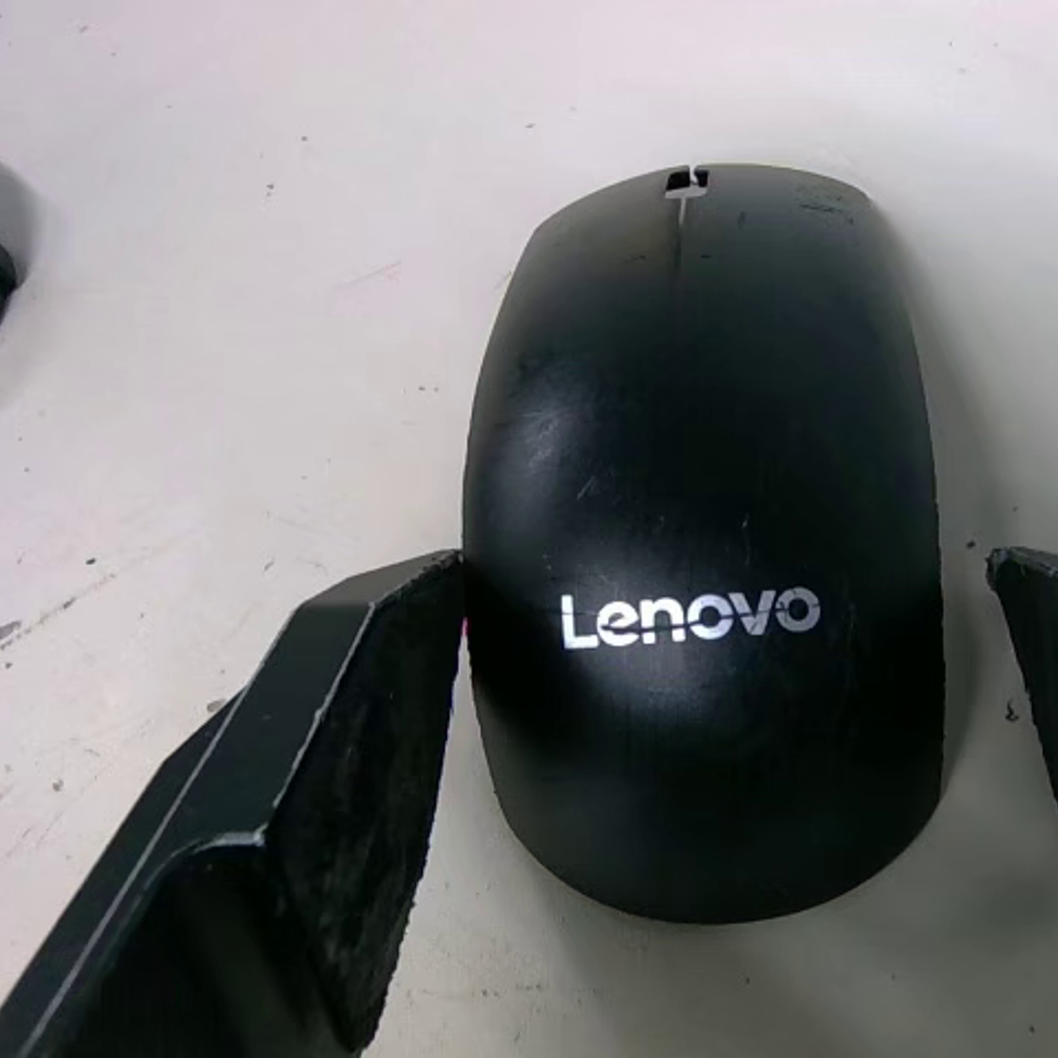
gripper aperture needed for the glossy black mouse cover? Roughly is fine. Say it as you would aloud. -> five centimetres
